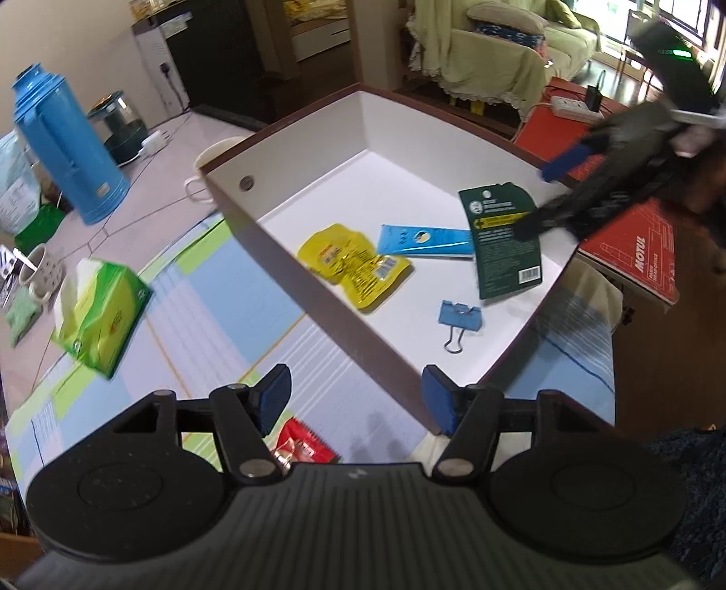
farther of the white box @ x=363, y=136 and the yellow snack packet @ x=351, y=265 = white box
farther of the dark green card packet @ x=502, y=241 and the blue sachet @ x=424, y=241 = blue sachet
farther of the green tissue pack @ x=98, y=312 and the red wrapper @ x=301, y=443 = green tissue pack
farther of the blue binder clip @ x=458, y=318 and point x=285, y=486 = blue binder clip @ x=458, y=318
